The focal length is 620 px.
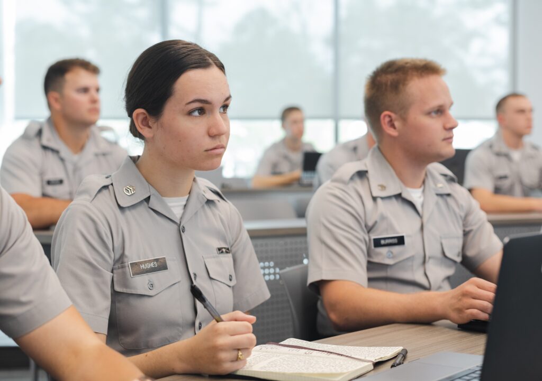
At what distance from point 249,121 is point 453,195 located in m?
5.86

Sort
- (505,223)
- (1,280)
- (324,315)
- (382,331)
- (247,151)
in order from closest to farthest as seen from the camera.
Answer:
(1,280) → (382,331) → (324,315) → (505,223) → (247,151)

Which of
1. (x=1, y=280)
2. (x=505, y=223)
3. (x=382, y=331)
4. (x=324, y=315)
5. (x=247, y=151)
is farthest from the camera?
(x=247, y=151)

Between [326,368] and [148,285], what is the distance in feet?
1.71

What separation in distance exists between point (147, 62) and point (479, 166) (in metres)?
3.48

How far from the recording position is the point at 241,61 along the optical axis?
7.66 metres

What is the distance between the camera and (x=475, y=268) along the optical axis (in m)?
2.07

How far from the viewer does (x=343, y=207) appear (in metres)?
1.86

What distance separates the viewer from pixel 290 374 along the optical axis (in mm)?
1038

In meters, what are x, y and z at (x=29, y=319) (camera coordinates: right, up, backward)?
(-0.39, -0.21, -1.01)

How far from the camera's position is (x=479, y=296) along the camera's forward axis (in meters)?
1.42

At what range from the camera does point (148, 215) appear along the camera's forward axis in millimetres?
1480

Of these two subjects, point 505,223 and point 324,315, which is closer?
point 324,315

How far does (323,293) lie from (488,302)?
523 millimetres

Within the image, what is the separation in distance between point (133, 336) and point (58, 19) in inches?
252

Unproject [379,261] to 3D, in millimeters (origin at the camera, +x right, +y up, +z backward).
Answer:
(326, -215, -1864)

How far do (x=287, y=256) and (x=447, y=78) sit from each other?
244 inches

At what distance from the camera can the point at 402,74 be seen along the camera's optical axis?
2.02m

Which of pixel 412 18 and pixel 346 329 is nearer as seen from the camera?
pixel 346 329

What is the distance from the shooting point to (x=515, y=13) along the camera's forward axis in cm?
844

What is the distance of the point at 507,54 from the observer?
8.46 meters

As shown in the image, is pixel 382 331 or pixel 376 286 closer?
pixel 382 331

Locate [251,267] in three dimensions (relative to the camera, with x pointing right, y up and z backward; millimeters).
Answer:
(-51, -204, -1646)
